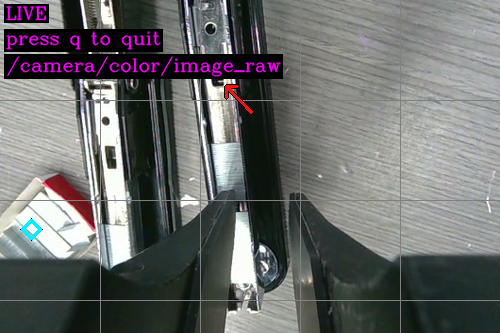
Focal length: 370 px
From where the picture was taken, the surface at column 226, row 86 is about 5.5 inches away.
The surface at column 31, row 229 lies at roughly 7.9 inches from the camera.
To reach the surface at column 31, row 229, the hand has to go left.
